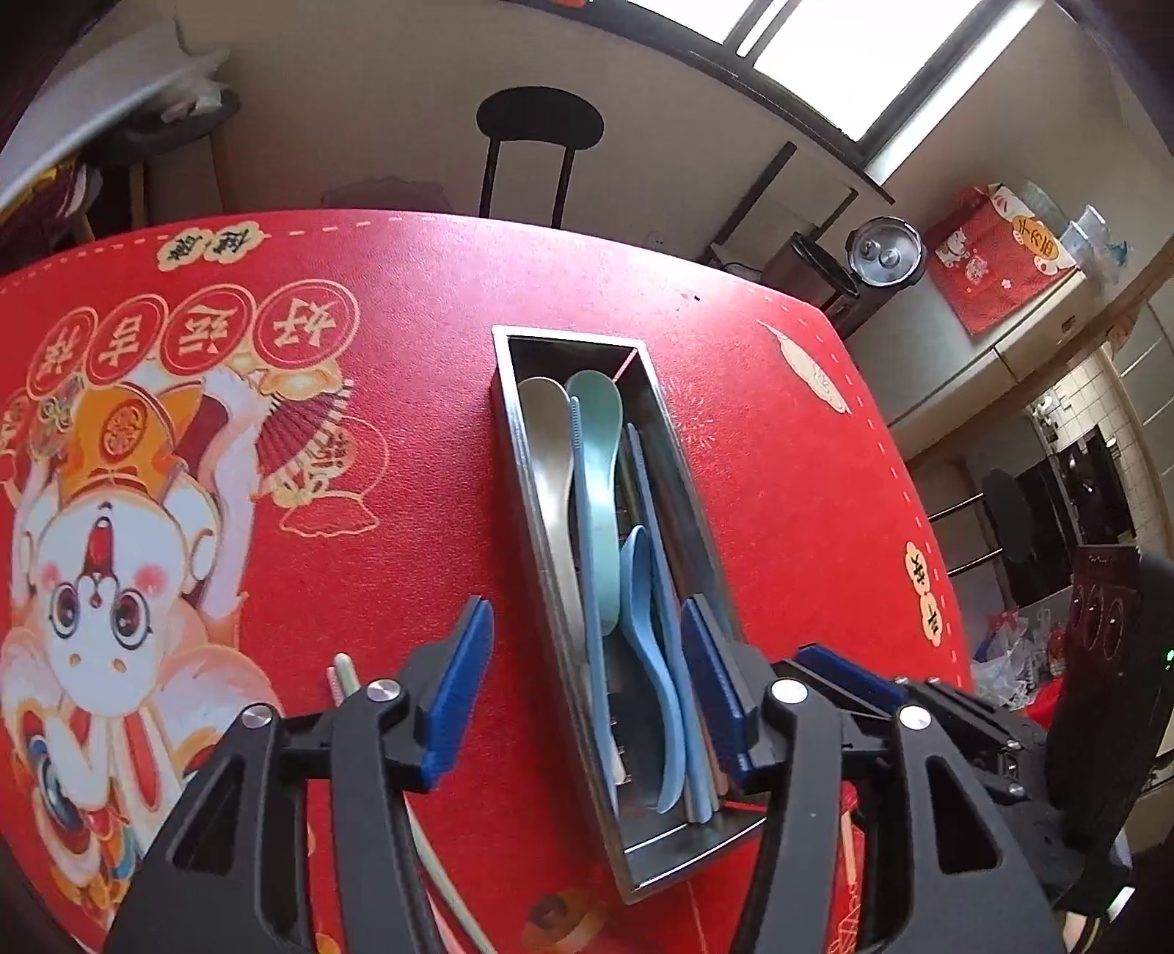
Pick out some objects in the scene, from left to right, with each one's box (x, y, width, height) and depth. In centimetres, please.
1. red cloth: [0, 210, 970, 744]; 21.9 cm
2. black chair: [477, 87, 127, 141]; 59.2 cm
3. metal cutlery tray: [493, 327, 272, 577]; 16.3 cm
4. beige spoon: [518, 377, 109, 403]; 23.7 cm
5. teal spoon: [566, 370, 57, 265]; 25.7 cm
6. blue spoon: [569, 397, 50, 415]; 17.9 cm
7. blue spoon: [619, 525, 66, 289]; 20.9 cm
8. blue spoon: [627, 423, 90, 400]; 18.4 cm
9. metal pot: [828, 216, 100, 123]; 103.8 cm

